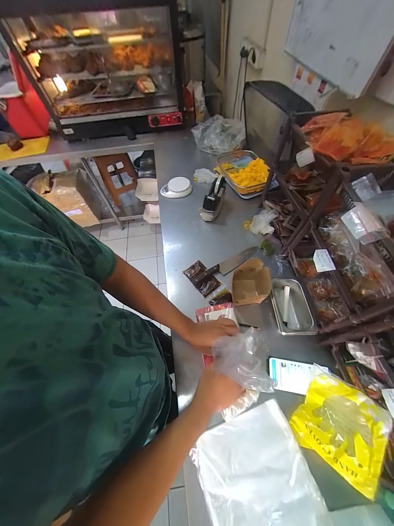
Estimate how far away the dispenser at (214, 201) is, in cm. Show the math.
Edge pixels: (221, 175), (206, 222)
True span ≈ 21.3 cm
Apparent span = √((221 - 206)² + (222 - 175)²) = 49 px
Focal length ≈ 180 px
Distance from the camera = focal length · true span / apparent span = 180 · 21.3 / 49 = 78.2 cm
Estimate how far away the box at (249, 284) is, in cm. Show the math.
Edge pixels: (252, 258), (252, 304)
True span ≈ 15.1 cm
Apparent span = 304 - 258 = 46 px
Distance from the camera = focal length · true span / apparent span = 180 · 15.1 / 46 = 59.1 cm
